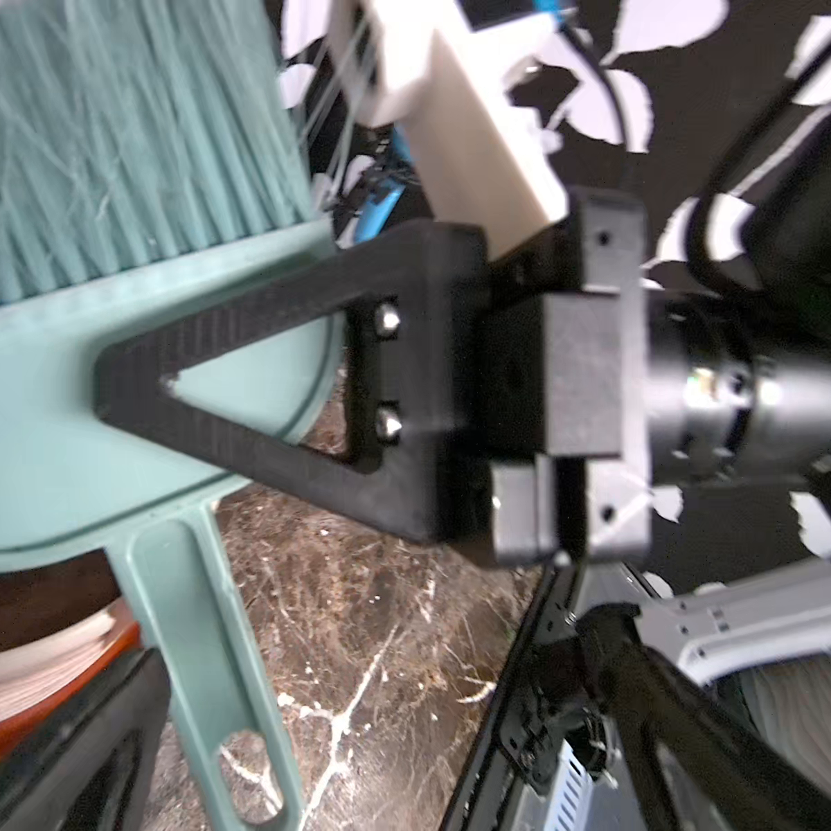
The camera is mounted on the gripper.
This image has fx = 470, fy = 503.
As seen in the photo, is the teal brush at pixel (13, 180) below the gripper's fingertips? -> no
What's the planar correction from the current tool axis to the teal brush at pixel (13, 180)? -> left 2.9 inches, up 3.3 inches
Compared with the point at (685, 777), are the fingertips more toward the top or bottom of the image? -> top
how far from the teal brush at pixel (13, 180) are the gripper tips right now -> 4.7 inches
